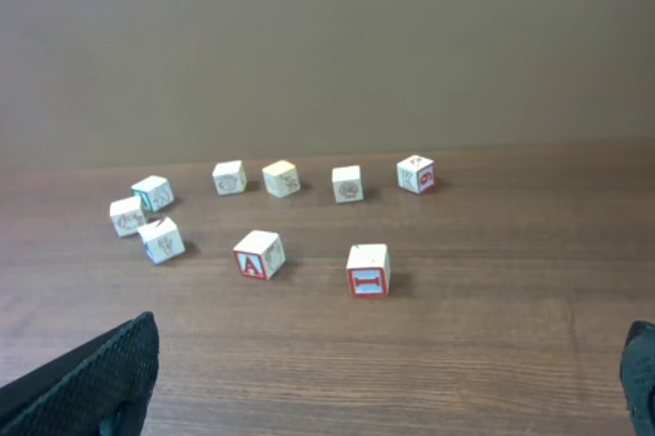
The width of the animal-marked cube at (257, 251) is 40 millimetres.
